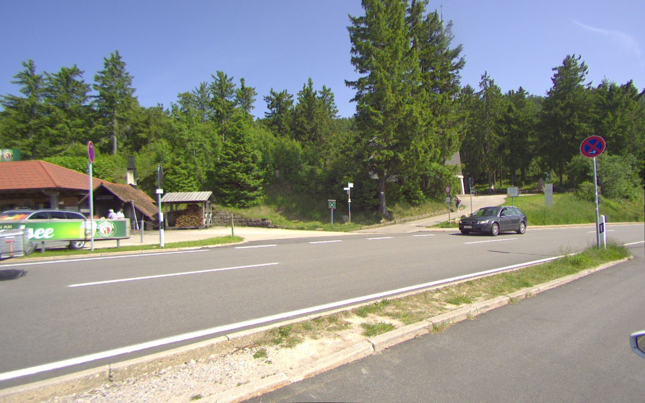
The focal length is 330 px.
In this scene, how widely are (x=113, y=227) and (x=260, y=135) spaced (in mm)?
24139

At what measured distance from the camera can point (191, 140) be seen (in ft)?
99.2

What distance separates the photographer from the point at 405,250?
9824 millimetres

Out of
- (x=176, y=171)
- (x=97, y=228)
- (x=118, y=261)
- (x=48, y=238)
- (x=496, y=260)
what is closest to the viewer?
(x=48, y=238)

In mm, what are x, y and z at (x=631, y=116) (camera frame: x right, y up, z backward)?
(43432, 11979, -46906)

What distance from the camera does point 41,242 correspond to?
614 centimetres

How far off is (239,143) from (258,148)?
3.36 metres

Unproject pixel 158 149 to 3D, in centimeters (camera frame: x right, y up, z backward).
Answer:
(-1886, 586, -3734)

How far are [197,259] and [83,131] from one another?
60.4m

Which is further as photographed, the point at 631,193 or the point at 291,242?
the point at 631,193

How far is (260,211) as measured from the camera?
28.7m

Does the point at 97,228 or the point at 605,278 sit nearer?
the point at 605,278

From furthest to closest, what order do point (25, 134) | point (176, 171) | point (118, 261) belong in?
1. point (25, 134)
2. point (176, 171)
3. point (118, 261)

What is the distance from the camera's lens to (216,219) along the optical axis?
93.7 feet

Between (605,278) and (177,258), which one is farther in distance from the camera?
(177,258)

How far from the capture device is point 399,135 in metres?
26.1

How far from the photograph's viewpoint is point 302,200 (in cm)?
2949

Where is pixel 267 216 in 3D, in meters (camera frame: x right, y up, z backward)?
(-4.80, -0.97, -27.50)

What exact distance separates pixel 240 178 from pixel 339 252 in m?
21.2

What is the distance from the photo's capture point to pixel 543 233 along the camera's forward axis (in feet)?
51.6

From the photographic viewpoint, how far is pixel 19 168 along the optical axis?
2603cm

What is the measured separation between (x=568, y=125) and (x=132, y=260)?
67.0m

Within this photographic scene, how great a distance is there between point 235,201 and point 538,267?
25475mm
